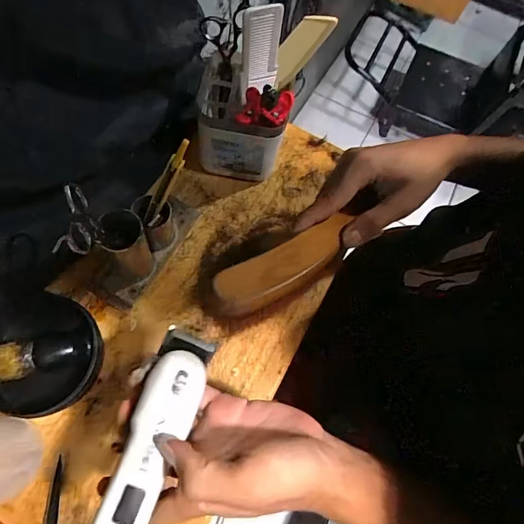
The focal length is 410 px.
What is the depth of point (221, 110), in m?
0.396
